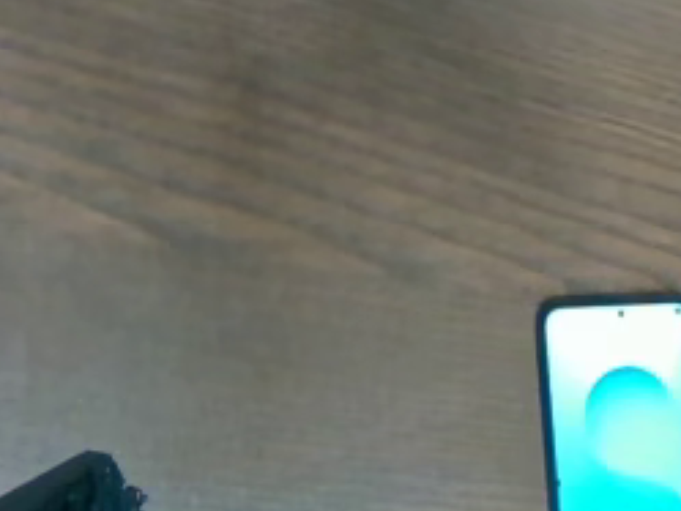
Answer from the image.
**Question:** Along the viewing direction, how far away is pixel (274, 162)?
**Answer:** Looks like 36.7 centimetres.

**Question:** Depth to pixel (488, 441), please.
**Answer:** Close to 36.2 centimetres.

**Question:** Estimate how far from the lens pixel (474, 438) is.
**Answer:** 36.1 centimetres.

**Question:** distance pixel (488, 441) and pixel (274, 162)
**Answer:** Roughly 14.2 centimetres in a straight line.

